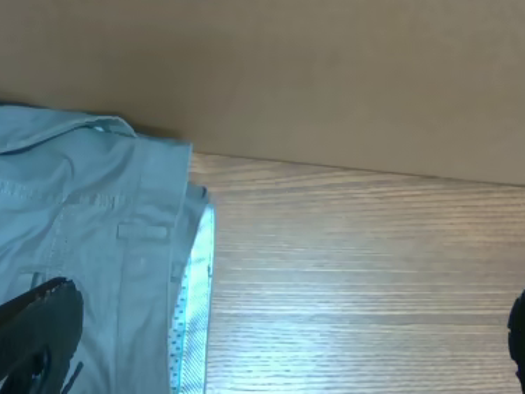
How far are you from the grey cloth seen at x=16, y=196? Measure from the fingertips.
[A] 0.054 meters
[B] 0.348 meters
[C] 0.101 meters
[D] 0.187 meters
B
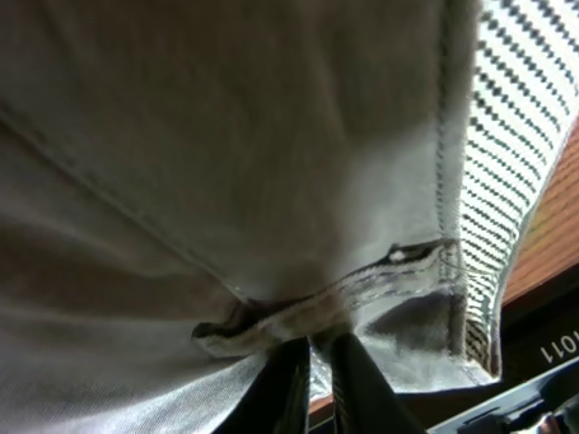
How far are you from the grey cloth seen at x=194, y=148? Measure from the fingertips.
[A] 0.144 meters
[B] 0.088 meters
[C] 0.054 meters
C
